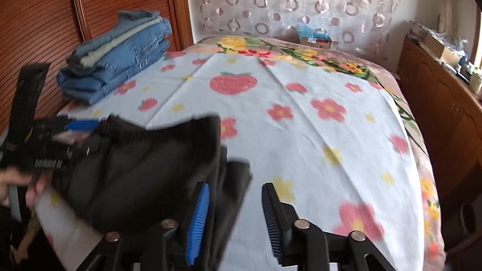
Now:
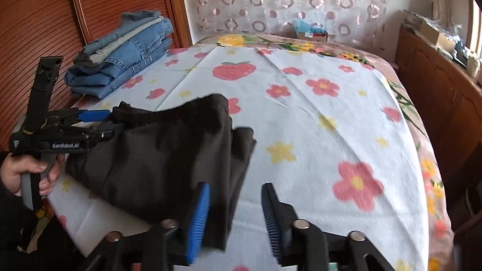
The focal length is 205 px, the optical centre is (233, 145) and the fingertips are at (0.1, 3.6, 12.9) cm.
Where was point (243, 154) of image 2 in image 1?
[236, 195]
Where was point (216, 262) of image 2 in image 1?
out of view
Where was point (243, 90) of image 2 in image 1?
[242, 109]
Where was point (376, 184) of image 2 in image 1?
[377, 229]
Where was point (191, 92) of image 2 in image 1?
[185, 106]
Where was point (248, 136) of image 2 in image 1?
[244, 172]
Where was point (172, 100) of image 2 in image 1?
[164, 115]
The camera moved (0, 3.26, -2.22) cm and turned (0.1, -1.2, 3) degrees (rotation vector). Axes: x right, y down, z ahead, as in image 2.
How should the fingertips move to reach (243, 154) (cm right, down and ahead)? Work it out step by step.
In image 1: (236, 195)
Lens distortion: small
With the camera's turn undone = (236, 195) rotated by (-0.1, 1.2, -3) degrees = (243, 195)
Parallax in y = 195 - 154 = 41 px
Pixels from centre = 195 - 145 = 50 px
Depth = (focal length * move down - pixels from centre * move ahead) / parallax = (205 * 3.26 - 50 * (-2.22)) / 41 = (668.3 - (-111)) / 41 = 779.3 / 41 = 19.0 cm
Right of the camera = (x - centre x) * depth / focal length = (243 - 233) * 19.0 / 205 = 0.9 cm
Down from the camera = (y - centre y) * depth / focal length = (154 - 145) * 19.0 / 205 = 0.8 cm
From the fingertips = (right, down, depth) - fingertips = (0.9, 0.8, 19.0) - (0.1, 3.6, 12.9) = (0.8, -2.8, 6.1) cm
Is that point where the fingertips would close? no
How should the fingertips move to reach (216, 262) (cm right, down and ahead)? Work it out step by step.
In image 1: out of view, so can't triangulate
Estimated depth ~ 13.6 cm
Right of the camera ~ -1.3 cm
Down from the camera ~ 8.9 cm
From the fingertips = (right, down, depth) - fingertips = (-1.3, 8.9, 13.6) - (0.1, 3.6, 12.9) = (-1.4, 5.3, 0.7) cm
Is that point where the fingertips would close? no
